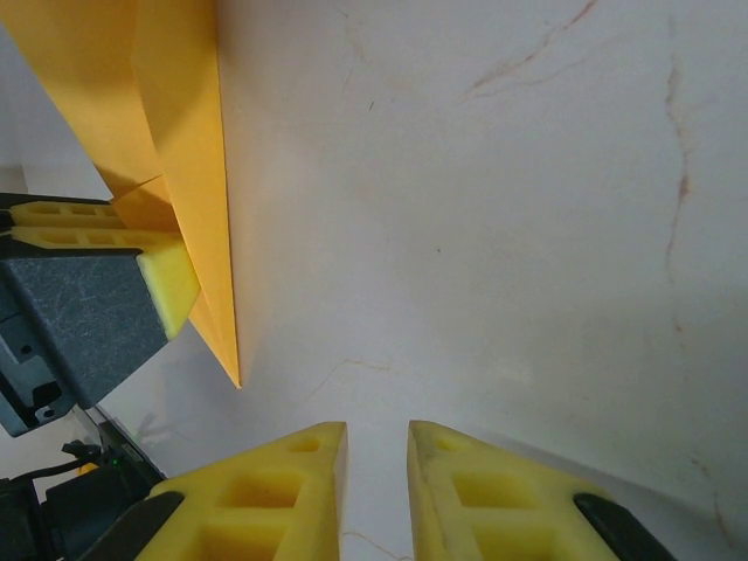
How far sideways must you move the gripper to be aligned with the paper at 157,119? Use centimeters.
7.2 centimeters to the left, approximately.
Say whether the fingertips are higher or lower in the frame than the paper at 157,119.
In the frame, the fingertips appear lower than the paper at 157,119.
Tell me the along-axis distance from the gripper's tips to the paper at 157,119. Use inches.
3.4 inches from the fingertips.
